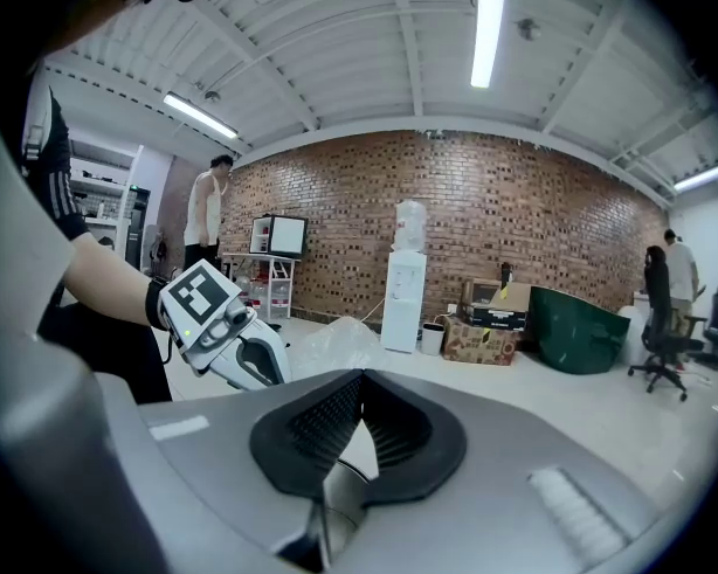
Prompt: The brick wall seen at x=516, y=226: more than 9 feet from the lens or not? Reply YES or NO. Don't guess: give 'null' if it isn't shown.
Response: NO.

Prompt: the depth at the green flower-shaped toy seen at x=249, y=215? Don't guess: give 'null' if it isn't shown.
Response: null

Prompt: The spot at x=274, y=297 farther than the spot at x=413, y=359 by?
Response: Approx. 2.1 feet.

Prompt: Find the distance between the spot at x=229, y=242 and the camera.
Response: Approx. 8.5 feet.

